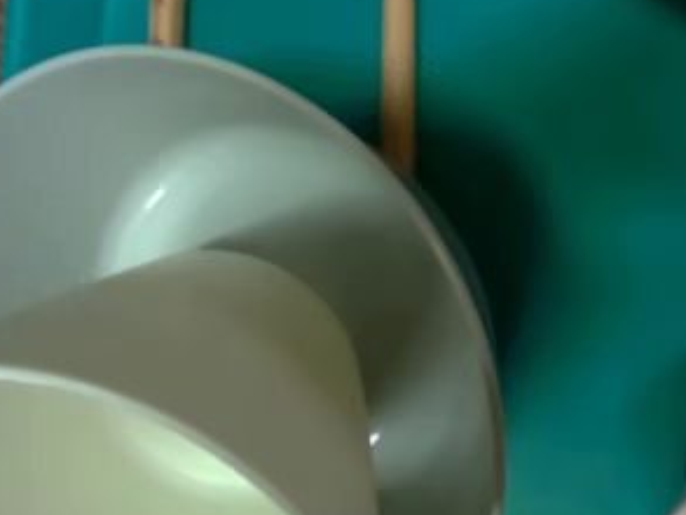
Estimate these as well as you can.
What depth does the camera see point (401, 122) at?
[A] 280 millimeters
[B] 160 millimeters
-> B
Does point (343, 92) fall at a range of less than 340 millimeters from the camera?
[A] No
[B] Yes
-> B
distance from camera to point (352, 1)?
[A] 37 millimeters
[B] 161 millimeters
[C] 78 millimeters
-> B
